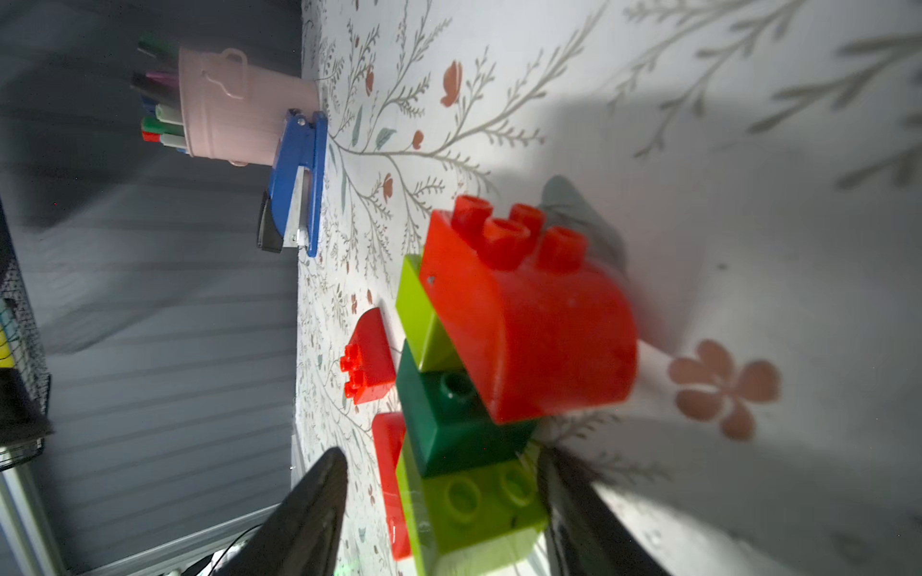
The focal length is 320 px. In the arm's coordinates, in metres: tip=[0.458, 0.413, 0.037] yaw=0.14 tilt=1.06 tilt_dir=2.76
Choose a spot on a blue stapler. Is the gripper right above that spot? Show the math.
Blue stapler: pixel (289, 212)
Spot straight below the gripper: (512, 443)
Error right in the picture ≈ -0.310 m
Error up in the picture ≈ 0.117 m
Picture right, in the arm's axes = (cos(yaw), sin(yaw)) = (cos(0.14), sin(0.14)) = (0.990, 0.140)
Picture up, in the arm's axes = (-sin(yaw), cos(yaw)) = (-0.140, 0.990)
Move = error right * picture right + error up * picture up = -0.310 * (0.990, 0.140) + 0.117 * (-0.140, 0.990) = (-0.323, 0.072) m
Goal = tip + move = (0.458, 0.413) + (-0.323, 0.072) = (0.135, 0.485) m
Distance to move = sqrt((-0.323)^2 + 0.072^2) = 0.331 m
Lined up (within 0.02 m)? 0.331 >= 0.02, so no
